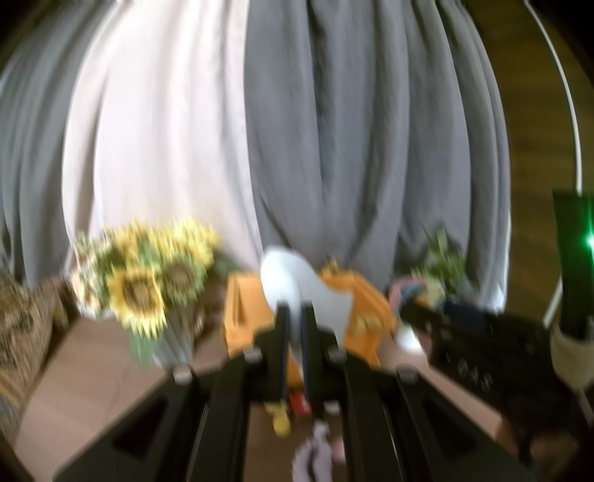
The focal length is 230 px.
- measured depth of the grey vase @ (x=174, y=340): 0.334 m
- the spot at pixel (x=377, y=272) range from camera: 0.514 m
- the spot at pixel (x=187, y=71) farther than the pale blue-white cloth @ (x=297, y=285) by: 0.169 m
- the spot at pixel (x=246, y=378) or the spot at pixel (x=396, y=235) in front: The spot at pixel (x=246, y=378)
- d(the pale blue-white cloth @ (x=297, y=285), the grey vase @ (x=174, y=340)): 0.314 m
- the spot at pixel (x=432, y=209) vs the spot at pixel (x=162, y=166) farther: The spot at pixel (x=432, y=209)
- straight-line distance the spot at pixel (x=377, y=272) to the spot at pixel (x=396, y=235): 0.098 m
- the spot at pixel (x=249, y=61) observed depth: 0.364 m
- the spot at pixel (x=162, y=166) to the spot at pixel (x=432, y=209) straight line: 0.599 m
